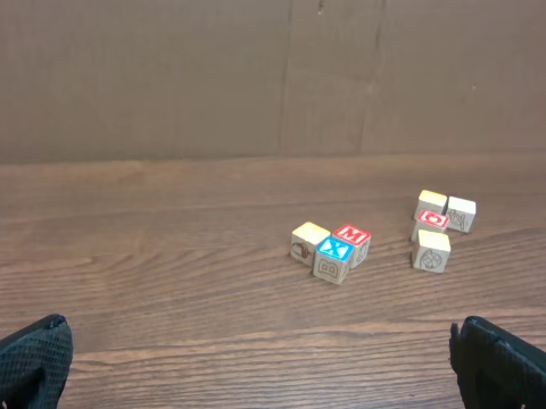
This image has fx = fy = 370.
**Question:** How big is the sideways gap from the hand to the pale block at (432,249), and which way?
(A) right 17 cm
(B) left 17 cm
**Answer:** (A)

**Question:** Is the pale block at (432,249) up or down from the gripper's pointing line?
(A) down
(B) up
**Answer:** (A)

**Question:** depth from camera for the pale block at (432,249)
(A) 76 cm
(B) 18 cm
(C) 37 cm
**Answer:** (C)

